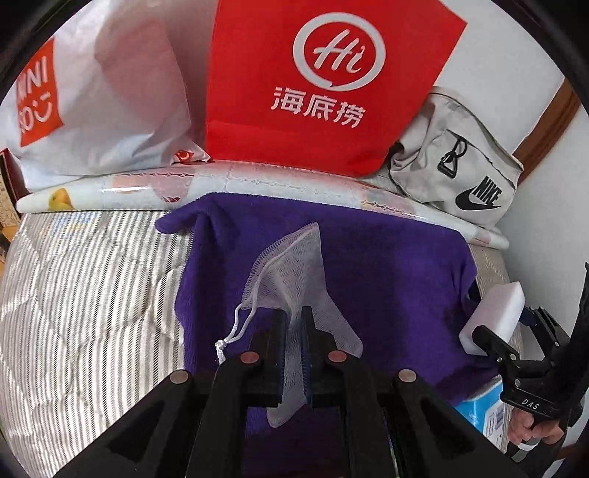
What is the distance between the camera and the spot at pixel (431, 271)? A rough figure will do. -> ~25 centimetres
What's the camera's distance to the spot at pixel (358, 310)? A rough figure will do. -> ~20 centimetres
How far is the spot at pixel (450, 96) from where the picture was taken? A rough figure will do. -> ~19 centimetres
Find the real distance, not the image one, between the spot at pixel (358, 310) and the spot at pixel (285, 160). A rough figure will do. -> ~19 centimetres
